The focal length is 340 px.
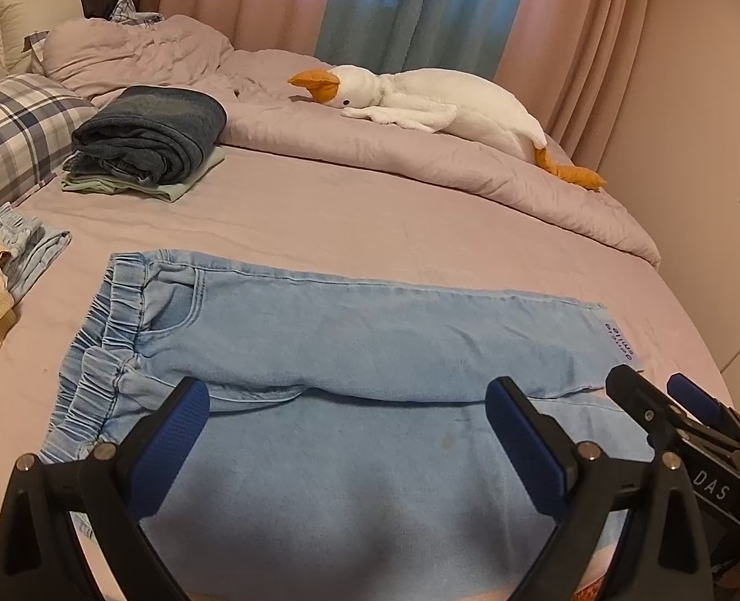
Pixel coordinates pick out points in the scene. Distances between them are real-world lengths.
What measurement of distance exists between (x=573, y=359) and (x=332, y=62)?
1.388 m

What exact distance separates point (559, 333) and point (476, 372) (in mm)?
197

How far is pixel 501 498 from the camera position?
22.0 cm

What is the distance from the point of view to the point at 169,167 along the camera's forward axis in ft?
1.238

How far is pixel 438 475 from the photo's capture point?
0.228 meters

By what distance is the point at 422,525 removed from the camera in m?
0.196

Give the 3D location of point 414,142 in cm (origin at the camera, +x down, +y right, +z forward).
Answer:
(-31.8, 9.3, 61.7)

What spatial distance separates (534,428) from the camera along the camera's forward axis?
0.083 metres

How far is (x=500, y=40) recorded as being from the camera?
1.057 metres

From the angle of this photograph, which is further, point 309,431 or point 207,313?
point 207,313

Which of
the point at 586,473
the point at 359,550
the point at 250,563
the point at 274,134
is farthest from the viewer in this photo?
the point at 274,134

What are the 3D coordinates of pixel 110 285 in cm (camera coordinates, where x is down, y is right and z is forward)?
(-1.0, -21.3, 21.5)

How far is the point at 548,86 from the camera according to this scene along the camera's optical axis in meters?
1.170

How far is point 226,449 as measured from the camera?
0.664 ft

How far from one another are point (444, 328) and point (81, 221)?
1.584 feet

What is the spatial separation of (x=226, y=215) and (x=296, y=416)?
0.959ft

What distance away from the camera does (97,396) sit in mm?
166

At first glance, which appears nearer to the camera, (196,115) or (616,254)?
(196,115)

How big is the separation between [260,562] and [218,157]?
0.567 meters

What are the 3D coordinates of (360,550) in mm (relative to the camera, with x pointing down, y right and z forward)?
(165, -4, 174)

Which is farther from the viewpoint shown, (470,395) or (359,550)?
(470,395)

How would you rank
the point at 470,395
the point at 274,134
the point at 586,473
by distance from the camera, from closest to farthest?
the point at 586,473 < the point at 470,395 < the point at 274,134

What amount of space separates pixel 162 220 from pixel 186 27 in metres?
1.047
